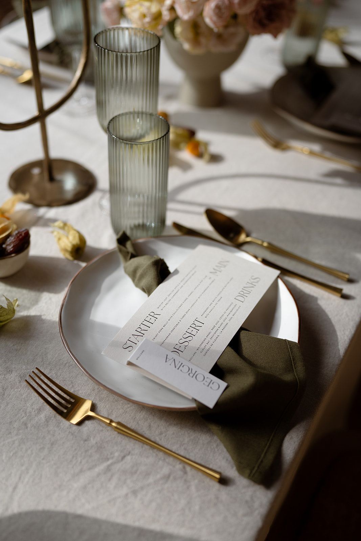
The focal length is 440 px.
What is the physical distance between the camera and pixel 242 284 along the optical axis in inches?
23.1

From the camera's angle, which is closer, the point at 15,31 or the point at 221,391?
the point at 221,391

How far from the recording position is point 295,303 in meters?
0.57

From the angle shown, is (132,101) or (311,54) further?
(311,54)

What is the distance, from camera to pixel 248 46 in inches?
53.1

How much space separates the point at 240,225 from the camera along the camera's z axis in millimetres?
734

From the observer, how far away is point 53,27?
103 centimetres

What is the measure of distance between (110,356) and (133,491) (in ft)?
0.45

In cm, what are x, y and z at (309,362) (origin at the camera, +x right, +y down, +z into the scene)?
(16, 12, 56)

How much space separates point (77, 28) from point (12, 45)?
28 centimetres

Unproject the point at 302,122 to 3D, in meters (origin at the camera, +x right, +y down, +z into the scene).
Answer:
(0.26, -0.31, 0.94)

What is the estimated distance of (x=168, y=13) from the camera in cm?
82

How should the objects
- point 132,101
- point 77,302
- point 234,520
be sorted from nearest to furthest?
point 234,520 → point 77,302 → point 132,101

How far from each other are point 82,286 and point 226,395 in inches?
9.9

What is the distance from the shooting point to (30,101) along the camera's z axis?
1.04 m

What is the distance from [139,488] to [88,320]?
0.21 meters

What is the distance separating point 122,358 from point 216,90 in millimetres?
785

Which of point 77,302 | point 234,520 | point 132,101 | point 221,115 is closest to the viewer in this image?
point 234,520

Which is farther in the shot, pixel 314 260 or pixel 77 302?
pixel 314 260

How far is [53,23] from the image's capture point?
102 cm

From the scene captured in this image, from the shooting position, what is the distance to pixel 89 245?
71 cm

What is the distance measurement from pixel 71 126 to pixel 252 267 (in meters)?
0.61

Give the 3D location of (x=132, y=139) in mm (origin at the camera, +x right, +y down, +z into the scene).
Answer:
(-69, -190, 638)
